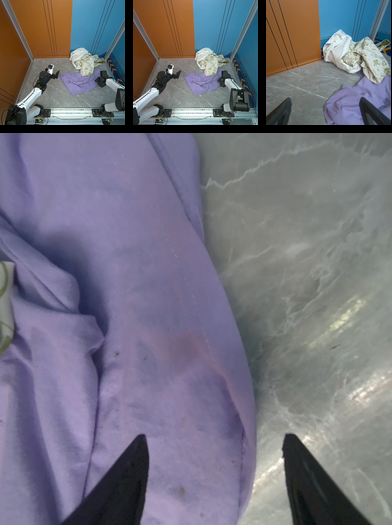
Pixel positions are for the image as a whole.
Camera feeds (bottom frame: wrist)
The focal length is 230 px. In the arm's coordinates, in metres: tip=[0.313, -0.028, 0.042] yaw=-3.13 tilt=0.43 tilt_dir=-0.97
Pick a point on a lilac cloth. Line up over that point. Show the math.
Lilac cloth: pixel (127, 277)
Going straight down, the gripper lands at: (224, 419)
Error right in the picture: about -0.057 m
Error up in the picture: about 0.067 m
Picture right, in the arm's axes = (cos(yaw), sin(yaw)) = (cos(-3.13), sin(-3.13)) = (-1.000, -0.012)
Picture up, in the arm's axes = (-sin(yaw), cos(yaw)) = (0.012, -1.000)
Move = error right * picture right + error up * picture up = -0.057 * (-1.000, -0.012) + 0.067 * (0.012, -1.000) = (0.058, -0.066) m
Target = tip + move = (0.313, -0.028) + (0.058, -0.066) = (0.371, -0.094) m
Distance to move = sqrt(0.058^2 + (-0.066)^2) = 0.088 m
Already lined up (within 0.02 m)? 0.088 >= 0.02, so no
